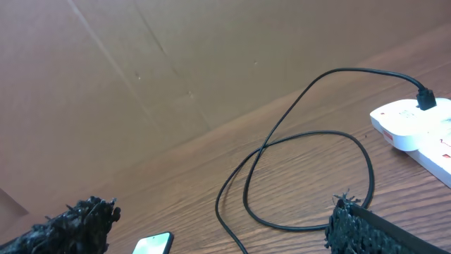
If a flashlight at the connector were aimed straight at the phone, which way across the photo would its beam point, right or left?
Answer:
left
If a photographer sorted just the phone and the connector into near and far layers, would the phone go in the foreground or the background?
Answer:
the background
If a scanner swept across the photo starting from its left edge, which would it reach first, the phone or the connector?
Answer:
the phone
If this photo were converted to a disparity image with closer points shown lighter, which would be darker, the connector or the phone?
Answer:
the phone
